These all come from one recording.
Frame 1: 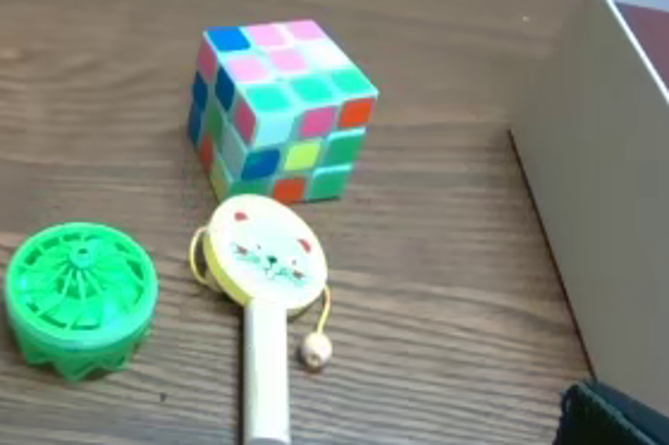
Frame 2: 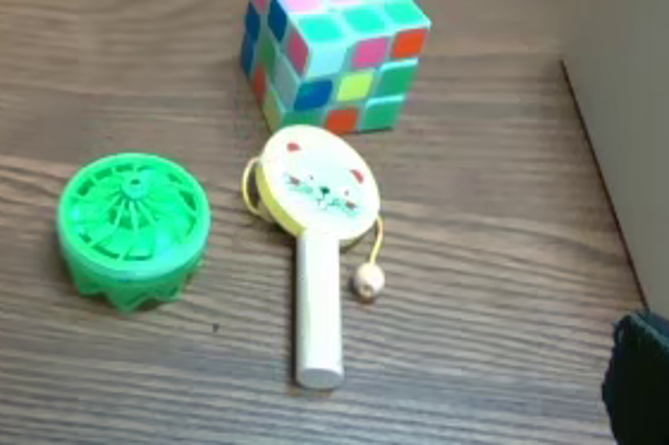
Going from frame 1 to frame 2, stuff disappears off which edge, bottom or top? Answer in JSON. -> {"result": "top"}
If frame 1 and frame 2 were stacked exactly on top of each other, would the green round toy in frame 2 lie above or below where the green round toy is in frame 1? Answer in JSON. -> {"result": "above"}
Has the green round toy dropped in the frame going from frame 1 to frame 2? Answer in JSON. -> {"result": "no"}
